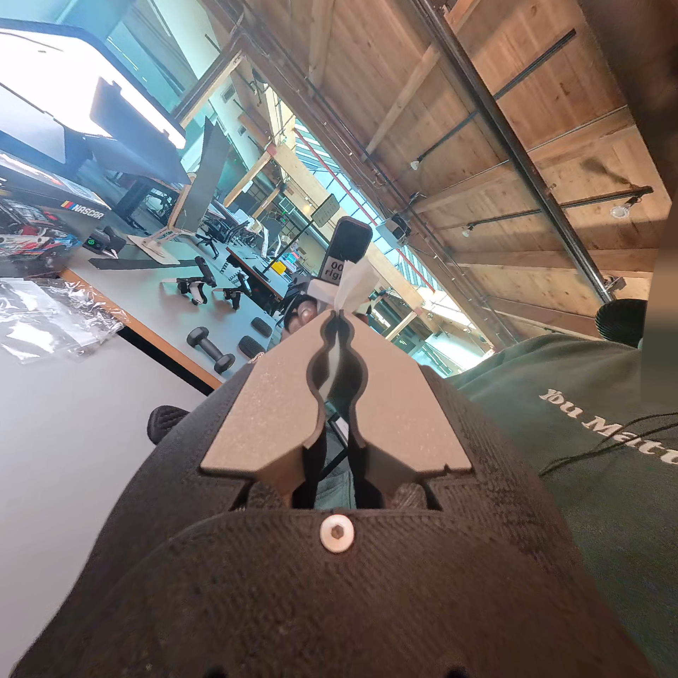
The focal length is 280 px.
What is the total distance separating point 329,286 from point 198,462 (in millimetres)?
189

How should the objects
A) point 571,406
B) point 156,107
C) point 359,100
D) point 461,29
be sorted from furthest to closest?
point 359,100 → point 461,29 → point 156,107 → point 571,406

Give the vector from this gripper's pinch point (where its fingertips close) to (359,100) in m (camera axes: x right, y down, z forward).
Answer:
(0.297, -3.472, 4.005)

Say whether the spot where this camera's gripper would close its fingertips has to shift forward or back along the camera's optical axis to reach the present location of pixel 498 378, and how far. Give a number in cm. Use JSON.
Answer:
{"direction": "forward", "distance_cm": 19.2}

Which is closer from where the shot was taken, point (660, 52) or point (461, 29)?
point (660, 52)

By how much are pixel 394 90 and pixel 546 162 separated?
216.7 centimetres

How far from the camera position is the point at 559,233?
252.7 centimetres

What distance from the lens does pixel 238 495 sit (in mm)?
59

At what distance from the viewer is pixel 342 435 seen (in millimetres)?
997

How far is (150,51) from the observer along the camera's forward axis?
469.3 cm

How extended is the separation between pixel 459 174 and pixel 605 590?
14.679ft

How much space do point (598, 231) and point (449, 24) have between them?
7.401 feet

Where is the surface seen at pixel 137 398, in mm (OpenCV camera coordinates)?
(-470, 138, 664)

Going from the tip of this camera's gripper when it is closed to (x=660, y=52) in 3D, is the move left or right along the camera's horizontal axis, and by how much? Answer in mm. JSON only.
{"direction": "right", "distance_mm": 1289}

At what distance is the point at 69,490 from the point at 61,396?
0.624 feet

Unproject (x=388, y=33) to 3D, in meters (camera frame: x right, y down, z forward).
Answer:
(0.505, -3.086, 2.876)

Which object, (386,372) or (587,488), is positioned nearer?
(386,372)

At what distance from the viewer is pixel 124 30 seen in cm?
435.2

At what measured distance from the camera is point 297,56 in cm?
445.1

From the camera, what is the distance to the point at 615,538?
0.159 meters

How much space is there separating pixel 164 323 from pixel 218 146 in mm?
847

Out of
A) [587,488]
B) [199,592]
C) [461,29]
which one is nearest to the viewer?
[199,592]

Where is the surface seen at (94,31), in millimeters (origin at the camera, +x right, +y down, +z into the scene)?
(-3632, -4577, 4231)

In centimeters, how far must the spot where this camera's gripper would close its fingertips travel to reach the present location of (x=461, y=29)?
344.8

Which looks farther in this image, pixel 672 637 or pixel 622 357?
pixel 622 357

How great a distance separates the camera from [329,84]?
4416 mm

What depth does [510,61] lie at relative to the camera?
2.218 m
